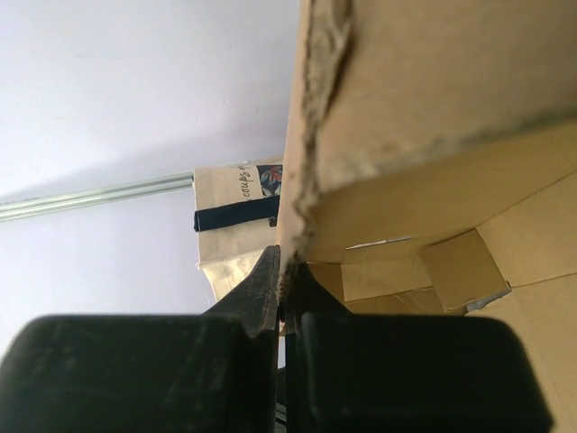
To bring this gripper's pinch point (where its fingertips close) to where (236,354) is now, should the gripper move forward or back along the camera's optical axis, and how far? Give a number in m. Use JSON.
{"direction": "back", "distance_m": 0.110}

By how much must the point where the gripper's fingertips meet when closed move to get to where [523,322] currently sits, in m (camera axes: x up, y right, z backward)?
(-0.065, 0.186, -0.125)

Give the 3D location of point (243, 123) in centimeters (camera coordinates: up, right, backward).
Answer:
(20.0, -9.9, -76.1)

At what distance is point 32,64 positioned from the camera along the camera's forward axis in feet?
1.67

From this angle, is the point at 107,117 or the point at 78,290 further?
the point at 78,290

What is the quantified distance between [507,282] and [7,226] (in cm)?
98.2

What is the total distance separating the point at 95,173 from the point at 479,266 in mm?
790

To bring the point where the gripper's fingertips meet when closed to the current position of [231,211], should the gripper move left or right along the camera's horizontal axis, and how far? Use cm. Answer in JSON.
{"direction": "left", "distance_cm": 8.3}

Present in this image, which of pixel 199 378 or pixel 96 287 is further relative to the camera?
pixel 96 287

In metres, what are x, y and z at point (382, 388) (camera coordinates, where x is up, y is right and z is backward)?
(-0.015, 0.008, -0.031)

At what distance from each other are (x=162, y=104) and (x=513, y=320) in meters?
0.62

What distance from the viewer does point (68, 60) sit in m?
0.52

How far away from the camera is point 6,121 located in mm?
592

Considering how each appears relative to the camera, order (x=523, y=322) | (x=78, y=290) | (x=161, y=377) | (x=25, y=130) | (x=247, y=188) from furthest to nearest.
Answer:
1. (x=78, y=290)
2. (x=25, y=130)
3. (x=247, y=188)
4. (x=523, y=322)
5. (x=161, y=377)

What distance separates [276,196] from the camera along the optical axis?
1.757 feet

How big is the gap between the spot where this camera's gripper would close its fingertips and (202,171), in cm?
45.1

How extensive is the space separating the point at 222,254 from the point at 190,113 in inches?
13.38

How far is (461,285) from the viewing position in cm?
29.7

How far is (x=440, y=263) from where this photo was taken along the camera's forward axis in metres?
0.30

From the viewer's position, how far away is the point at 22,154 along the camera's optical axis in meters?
0.67

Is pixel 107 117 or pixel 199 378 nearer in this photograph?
pixel 199 378

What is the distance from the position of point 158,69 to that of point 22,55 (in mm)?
182

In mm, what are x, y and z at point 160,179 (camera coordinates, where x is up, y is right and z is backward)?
(89, -318, -868)

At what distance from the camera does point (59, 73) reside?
1.753 feet

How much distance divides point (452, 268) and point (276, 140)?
0.62 meters

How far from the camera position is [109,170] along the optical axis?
0.79m

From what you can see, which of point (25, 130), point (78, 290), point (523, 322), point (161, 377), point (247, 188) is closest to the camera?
point (161, 377)
